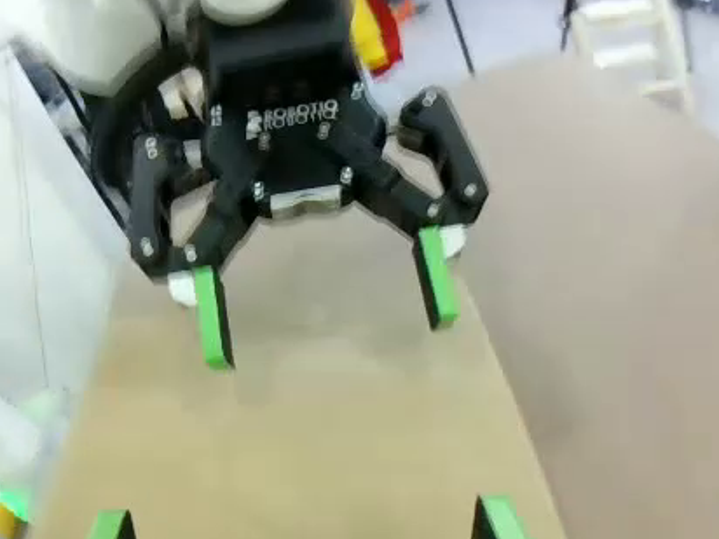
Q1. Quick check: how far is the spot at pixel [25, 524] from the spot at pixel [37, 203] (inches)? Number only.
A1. 42.3

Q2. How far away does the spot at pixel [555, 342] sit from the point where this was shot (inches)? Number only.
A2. 14.7

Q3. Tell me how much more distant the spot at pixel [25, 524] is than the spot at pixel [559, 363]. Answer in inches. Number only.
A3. 9.5

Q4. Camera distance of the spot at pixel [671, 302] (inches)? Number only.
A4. 14.3

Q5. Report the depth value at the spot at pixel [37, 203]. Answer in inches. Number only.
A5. 57.6

